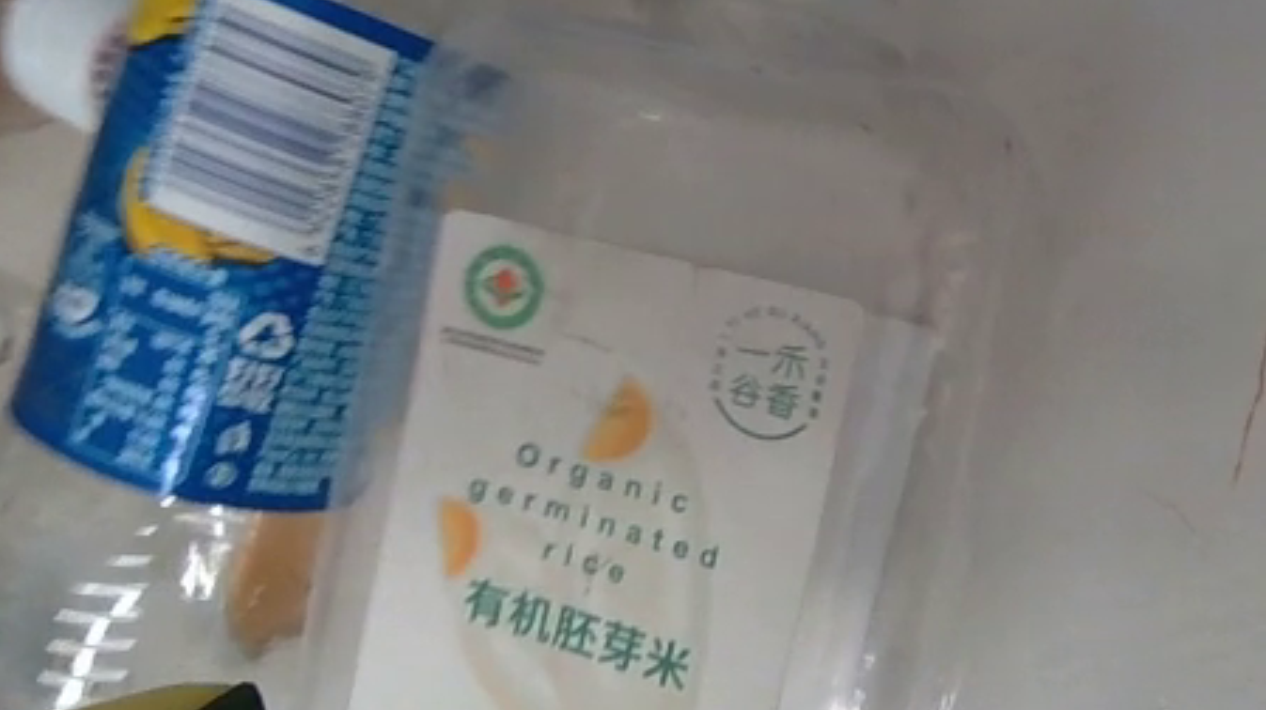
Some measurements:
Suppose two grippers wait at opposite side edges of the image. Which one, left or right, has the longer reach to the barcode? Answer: right
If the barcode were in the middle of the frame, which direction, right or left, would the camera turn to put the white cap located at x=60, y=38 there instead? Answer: left
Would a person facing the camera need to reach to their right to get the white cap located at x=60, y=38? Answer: yes
